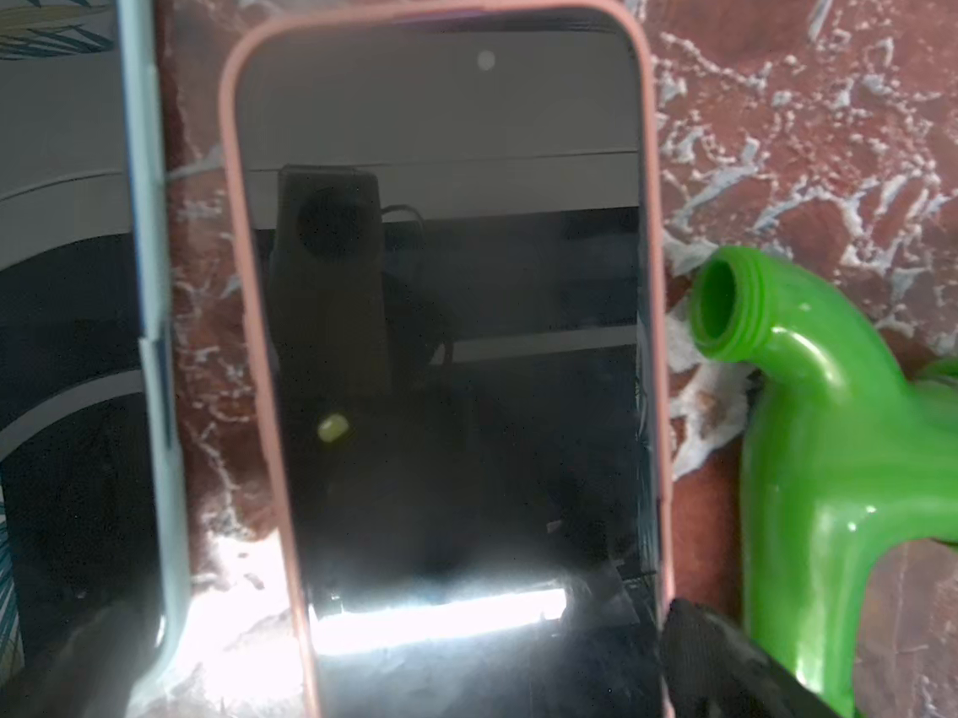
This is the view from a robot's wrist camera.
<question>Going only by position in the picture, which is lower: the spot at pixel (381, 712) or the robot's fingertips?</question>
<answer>The spot at pixel (381, 712)</answer>
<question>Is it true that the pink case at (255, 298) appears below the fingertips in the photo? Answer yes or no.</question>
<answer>No</answer>
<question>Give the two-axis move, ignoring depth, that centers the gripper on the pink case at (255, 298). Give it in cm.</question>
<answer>left 2.5, then up 4.5</answer>
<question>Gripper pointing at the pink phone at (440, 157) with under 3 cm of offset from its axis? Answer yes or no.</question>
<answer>No</answer>
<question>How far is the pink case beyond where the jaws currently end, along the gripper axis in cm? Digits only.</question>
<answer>2.6</answer>
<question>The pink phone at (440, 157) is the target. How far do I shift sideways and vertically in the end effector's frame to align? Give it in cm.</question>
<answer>right 0.8, then up 6.5</answer>
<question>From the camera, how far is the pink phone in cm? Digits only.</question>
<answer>10.0</answer>
